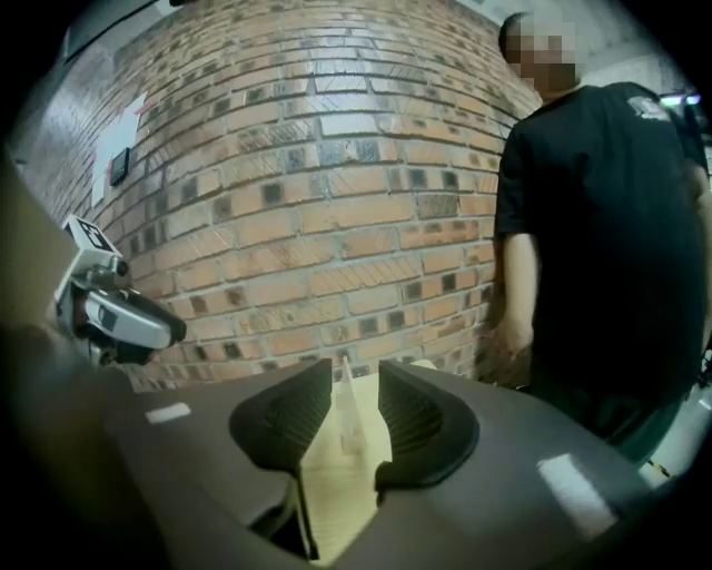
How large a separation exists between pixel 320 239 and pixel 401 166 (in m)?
0.224

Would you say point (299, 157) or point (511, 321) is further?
point (511, 321)

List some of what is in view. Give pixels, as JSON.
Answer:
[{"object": "card", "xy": [347, 411]}]

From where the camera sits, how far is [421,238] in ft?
1.126

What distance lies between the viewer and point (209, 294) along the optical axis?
11.49 inches

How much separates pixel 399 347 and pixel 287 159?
479 mm

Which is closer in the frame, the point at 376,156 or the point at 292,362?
the point at 376,156

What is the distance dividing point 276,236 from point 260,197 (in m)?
0.081

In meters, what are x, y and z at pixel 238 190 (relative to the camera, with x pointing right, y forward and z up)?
(-0.225, 0.263, 0.169)

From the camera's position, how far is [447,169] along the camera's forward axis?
0.320 metres

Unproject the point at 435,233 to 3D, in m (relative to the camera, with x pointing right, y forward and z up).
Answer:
(0.176, 0.346, 0.101)

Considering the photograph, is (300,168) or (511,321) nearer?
(300,168)

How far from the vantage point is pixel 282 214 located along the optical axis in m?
0.288

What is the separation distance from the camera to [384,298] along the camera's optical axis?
35.8cm

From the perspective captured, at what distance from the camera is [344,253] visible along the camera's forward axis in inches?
12.74

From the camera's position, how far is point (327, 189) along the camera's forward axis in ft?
0.961

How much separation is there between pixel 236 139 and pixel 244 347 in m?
0.447

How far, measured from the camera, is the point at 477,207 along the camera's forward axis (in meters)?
0.351
